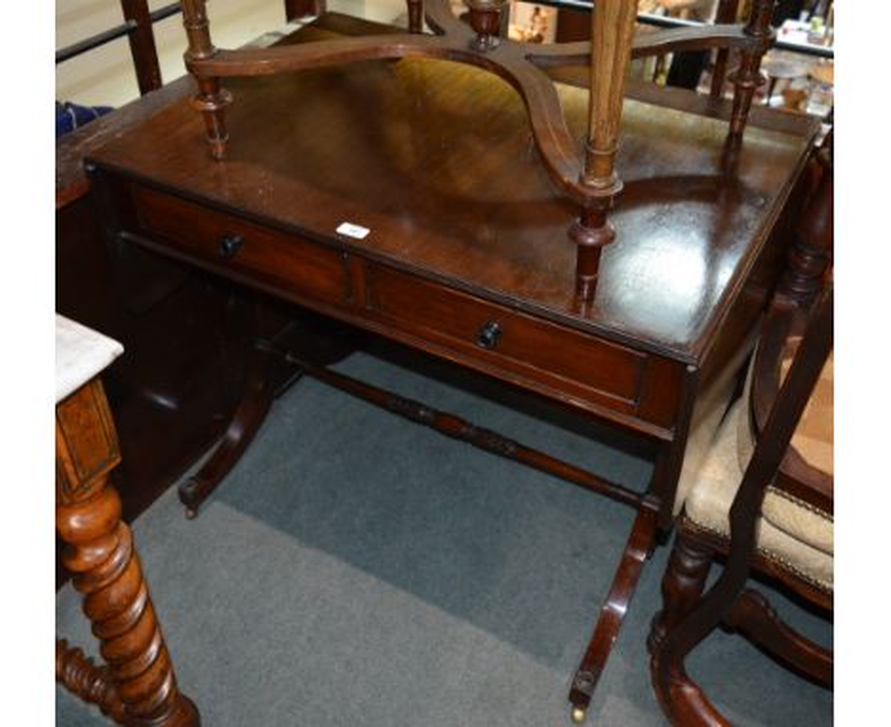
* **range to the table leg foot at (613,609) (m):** 2.21
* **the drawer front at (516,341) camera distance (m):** 1.80
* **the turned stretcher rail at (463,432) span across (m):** 0.03
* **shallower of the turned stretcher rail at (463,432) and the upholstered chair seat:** upholstered chair seat
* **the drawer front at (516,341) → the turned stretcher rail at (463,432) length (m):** 0.58
